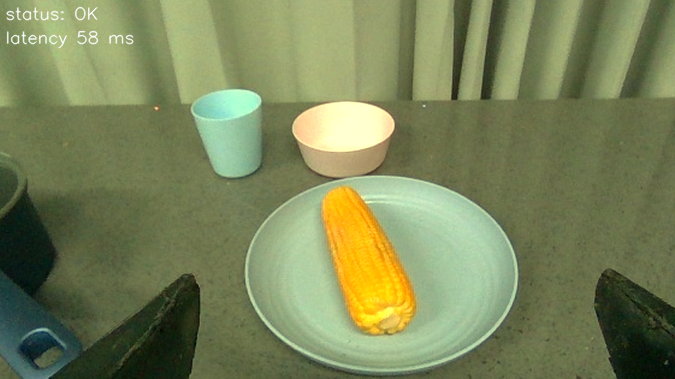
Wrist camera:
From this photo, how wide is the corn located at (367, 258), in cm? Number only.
4.9

